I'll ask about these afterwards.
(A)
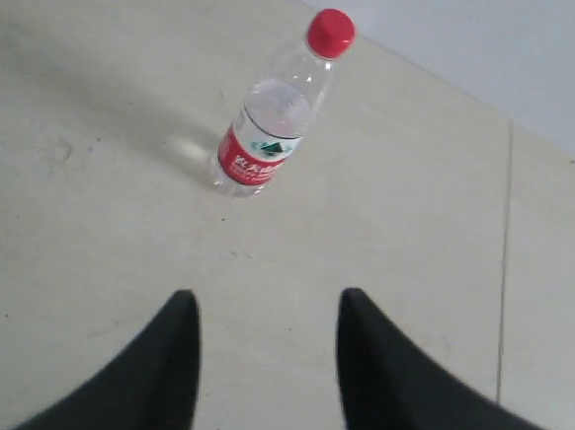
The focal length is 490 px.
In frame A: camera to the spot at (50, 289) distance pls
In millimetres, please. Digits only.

414

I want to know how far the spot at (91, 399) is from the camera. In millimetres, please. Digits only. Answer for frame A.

73

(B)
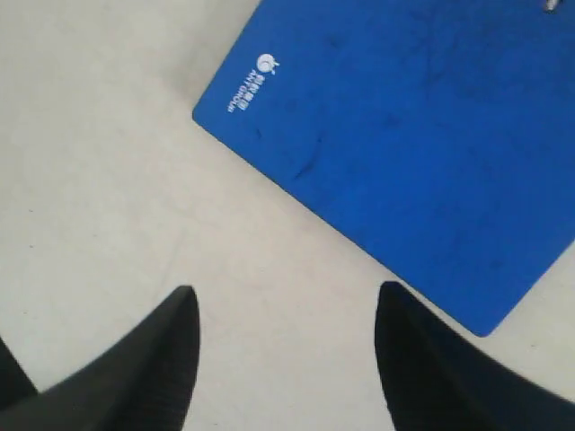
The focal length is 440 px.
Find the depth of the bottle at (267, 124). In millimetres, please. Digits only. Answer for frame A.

410

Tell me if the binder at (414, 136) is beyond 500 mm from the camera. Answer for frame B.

No

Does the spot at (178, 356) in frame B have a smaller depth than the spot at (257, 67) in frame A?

Yes

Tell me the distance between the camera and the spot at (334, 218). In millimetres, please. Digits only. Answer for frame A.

558

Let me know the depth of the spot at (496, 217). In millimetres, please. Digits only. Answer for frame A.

659

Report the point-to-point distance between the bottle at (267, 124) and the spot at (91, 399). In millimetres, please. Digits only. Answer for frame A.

352

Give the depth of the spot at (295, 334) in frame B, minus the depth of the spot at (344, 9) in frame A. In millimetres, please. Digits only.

-424

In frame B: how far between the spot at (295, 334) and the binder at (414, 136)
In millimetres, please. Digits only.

122

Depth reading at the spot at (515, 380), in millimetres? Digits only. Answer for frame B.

73

